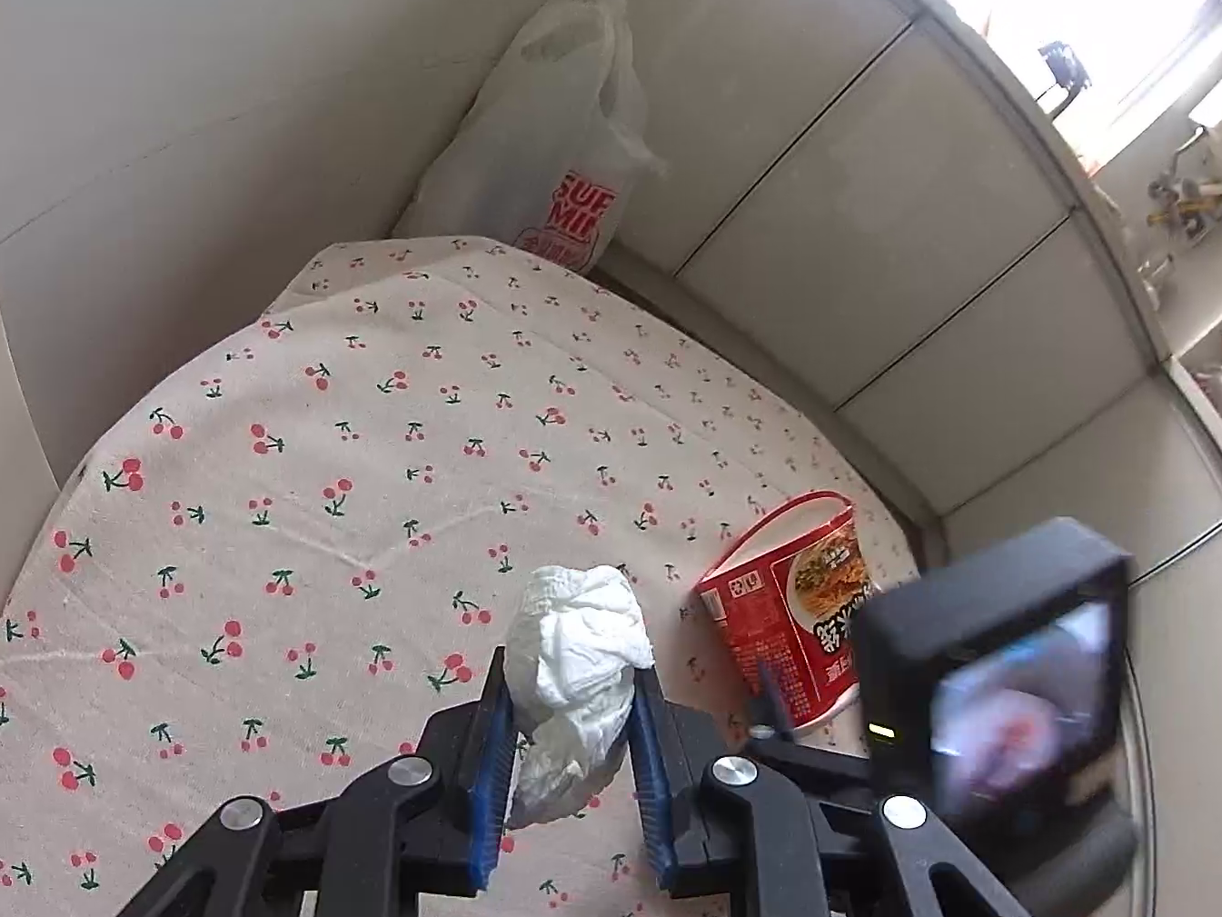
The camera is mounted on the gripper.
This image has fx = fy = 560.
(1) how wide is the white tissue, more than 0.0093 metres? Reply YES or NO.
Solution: YES
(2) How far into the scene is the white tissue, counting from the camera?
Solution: It's roughly 0.103 metres from the lens.
